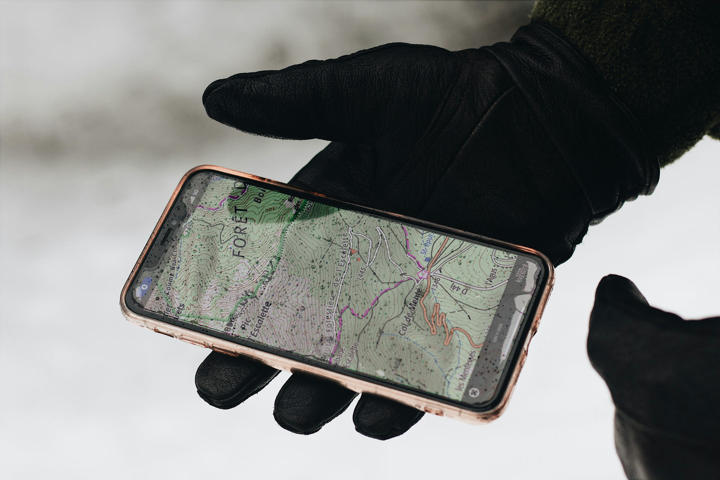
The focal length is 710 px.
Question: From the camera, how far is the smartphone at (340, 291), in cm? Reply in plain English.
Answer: Along the camera's viewing axis, the smartphone at (340, 291) is 25.8 cm out.

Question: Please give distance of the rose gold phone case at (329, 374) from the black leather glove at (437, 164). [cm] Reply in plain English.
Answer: The rose gold phone case at (329, 374) and the black leather glove at (437, 164) are 9.2 cm apart.

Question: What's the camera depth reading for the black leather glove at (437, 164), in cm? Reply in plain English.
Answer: In camera coordinates, the black leather glove at (437, 164) has a depth of 27.8 cm.

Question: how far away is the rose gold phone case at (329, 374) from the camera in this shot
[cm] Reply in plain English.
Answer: Seen from the camera, the rose gold phone case at (329, 374) lies at a depth of 24.6 cm.

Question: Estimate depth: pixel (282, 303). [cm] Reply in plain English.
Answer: The distance from the camera to pixel (282, 303) comes out to 25.7 cm.

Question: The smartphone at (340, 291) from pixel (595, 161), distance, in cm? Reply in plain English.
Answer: Measured in 3D, the distance from the smartphone at (340, 291) to pixel (595, 161) is 10.9 cm.

